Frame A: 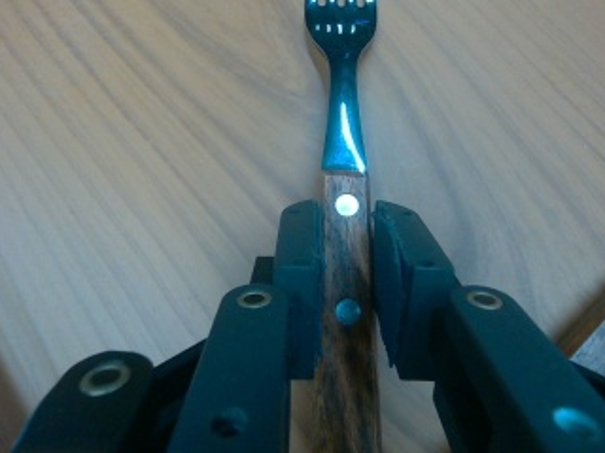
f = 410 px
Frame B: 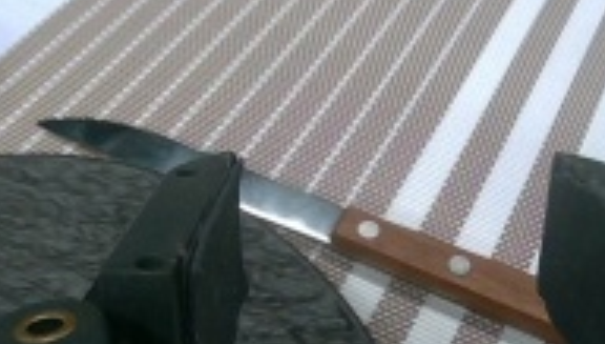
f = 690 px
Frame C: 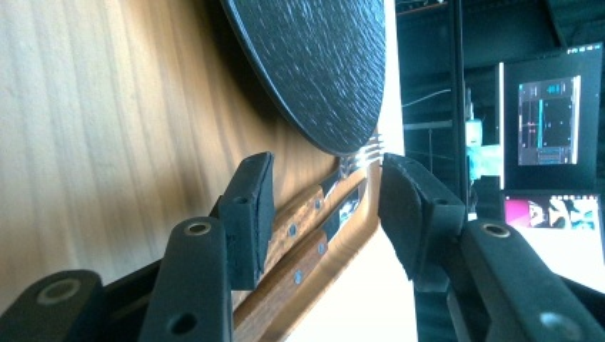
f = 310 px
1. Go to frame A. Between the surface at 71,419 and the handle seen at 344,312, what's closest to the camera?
the surface at 71,419
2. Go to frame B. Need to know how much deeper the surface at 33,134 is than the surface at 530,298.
5.1 cm
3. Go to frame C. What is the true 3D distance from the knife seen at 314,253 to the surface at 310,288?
2.0 cm
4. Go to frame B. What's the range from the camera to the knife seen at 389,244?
19.3 cm
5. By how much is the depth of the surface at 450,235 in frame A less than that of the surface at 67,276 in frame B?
6.3 cm
